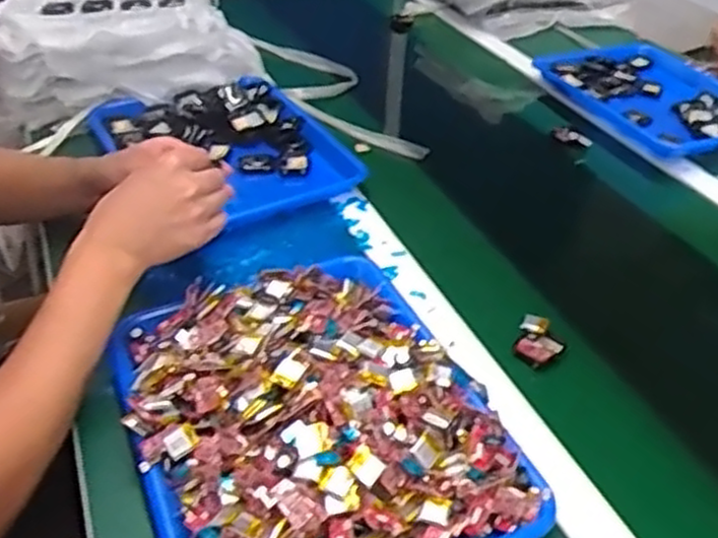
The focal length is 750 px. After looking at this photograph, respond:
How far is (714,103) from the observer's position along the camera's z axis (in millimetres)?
982

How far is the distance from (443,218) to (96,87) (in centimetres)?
49.4

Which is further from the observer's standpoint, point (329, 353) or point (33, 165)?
point (33, 165)

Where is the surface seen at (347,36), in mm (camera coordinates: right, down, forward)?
(-24, -511, 1600)

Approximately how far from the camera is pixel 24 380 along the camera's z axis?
0.568 metres

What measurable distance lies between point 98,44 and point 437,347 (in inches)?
24.37

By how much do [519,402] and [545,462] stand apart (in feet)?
0.218

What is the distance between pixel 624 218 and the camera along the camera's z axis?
0.909m

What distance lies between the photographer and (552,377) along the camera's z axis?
64.1cm

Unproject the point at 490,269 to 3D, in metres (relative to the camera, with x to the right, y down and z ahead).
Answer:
(0.132, 0.000, 0.743)

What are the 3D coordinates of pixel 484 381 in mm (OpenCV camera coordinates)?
(102, 89, 603)

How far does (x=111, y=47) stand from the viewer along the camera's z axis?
953 millimetres

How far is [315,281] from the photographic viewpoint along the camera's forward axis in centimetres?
66.3

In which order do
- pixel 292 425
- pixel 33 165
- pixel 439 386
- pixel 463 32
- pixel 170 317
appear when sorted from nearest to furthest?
1. pixel 292 425
2. pixel 439 386
3. pixel 170 317
4. pixel 33 165
5. pixel 463 32

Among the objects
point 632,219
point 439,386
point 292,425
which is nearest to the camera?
point 292,425

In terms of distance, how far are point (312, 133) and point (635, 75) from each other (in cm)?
51.9

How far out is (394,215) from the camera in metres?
0.820

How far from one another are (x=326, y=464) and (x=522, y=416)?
0.559 feet

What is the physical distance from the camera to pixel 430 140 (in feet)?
5.006

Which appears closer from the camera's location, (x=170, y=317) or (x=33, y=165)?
(x=170, y=317)

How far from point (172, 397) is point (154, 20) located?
0.591m

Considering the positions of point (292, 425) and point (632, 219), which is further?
point (632, 219)

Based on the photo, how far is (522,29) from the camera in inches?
50.17
